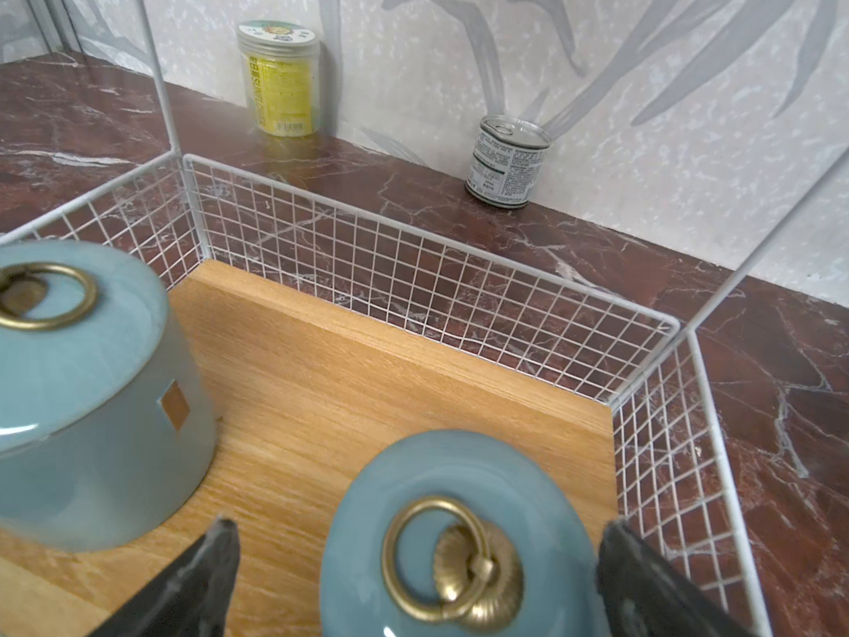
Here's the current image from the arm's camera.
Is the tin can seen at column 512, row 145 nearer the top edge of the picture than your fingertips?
Yes
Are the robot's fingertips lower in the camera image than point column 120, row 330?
Yes
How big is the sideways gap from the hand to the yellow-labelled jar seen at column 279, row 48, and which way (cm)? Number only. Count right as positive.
-13.9
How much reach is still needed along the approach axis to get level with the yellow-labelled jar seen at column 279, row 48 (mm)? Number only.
381
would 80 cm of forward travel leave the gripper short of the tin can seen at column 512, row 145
No
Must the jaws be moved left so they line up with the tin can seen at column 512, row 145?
No
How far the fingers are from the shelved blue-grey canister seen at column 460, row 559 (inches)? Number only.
0.5
